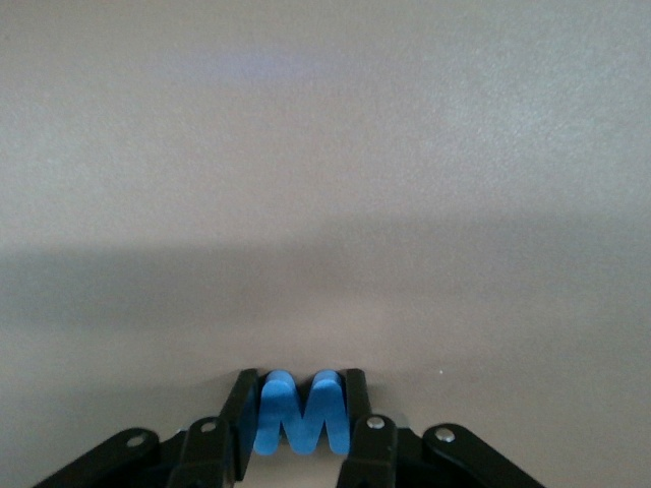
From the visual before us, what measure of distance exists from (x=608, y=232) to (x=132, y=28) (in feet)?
0.64

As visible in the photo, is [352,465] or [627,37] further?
[627,37]

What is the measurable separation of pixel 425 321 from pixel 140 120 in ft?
0.44

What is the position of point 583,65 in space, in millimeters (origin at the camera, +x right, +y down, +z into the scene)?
(93, -66, 142)

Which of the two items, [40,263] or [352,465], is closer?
[352,465]

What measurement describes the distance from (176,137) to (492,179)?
121 millimetres

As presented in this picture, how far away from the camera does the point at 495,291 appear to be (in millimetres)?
154

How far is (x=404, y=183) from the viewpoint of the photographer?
0.15m

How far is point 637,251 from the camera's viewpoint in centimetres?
15.1

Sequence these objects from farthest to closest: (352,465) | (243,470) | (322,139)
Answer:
(322,139) → (243,470) → (352,465)

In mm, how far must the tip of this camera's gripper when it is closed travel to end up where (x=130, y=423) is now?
74

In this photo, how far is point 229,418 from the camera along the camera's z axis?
121mm

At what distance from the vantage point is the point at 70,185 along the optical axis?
0.502 feet

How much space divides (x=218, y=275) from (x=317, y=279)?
0.04m

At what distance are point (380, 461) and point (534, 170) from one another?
0.12 meters

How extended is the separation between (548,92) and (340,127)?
78 millimetres

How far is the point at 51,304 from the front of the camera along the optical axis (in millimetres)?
160

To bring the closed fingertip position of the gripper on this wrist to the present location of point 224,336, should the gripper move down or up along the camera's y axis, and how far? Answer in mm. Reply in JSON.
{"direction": "up", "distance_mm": 23}

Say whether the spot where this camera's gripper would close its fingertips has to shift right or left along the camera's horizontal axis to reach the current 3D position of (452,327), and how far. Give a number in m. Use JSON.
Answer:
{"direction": "right", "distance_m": 0.060}

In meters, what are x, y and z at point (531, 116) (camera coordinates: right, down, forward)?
(0.076, -0.048, 0.145)

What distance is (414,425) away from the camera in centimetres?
16.2

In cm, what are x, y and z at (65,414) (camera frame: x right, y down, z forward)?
(-11.2, 7.2, 16.6)

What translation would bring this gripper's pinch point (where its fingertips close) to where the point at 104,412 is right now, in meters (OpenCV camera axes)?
(-0.084, 0.011, 0.001)

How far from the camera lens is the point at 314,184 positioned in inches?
5.90

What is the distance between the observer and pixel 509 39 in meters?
0.14

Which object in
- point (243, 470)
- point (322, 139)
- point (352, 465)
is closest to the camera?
point (352, 465)

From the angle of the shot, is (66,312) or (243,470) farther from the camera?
(66,312)
